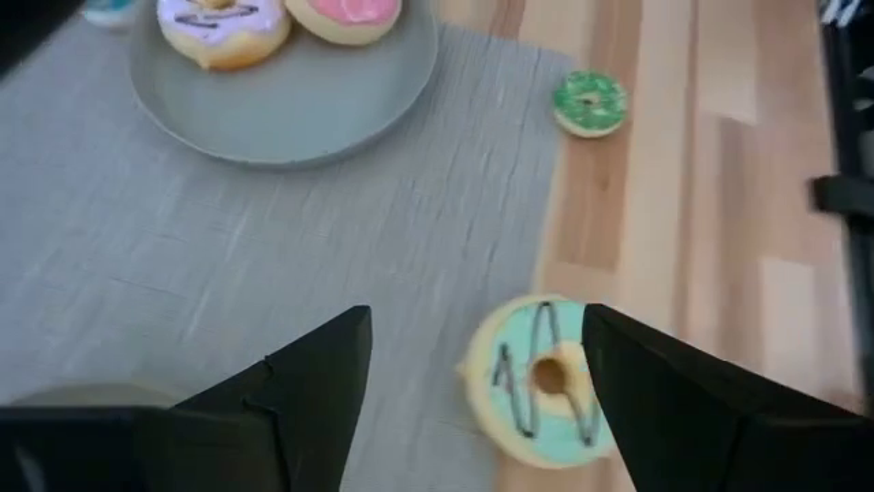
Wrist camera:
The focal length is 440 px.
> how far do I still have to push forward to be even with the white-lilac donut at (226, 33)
0.199 m
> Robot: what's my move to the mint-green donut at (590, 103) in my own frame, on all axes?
right by 0.085 m, up by 0.048 m, forward by 0.200 m
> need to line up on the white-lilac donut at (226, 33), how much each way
left by 0.141 m, up by 0.089 m
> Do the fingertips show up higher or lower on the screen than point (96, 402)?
higher
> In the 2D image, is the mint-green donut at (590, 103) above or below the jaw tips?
above
